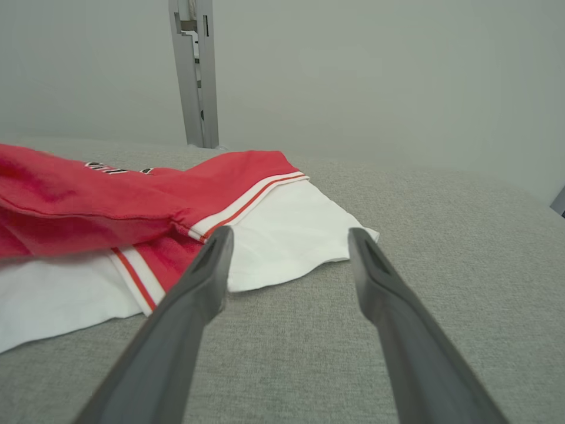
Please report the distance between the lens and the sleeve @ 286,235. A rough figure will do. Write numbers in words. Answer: twenty-three centimetres
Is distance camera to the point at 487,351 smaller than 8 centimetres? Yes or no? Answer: no
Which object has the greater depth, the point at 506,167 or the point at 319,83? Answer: the point at 506,167
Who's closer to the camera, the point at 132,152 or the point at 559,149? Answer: the point at 132,152
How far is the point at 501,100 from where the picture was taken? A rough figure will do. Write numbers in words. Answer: sixty-three centimetres
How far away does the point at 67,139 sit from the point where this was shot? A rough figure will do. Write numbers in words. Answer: thirty-nine centimetres
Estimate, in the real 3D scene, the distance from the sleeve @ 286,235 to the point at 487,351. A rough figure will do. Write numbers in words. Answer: fifteen centimetres
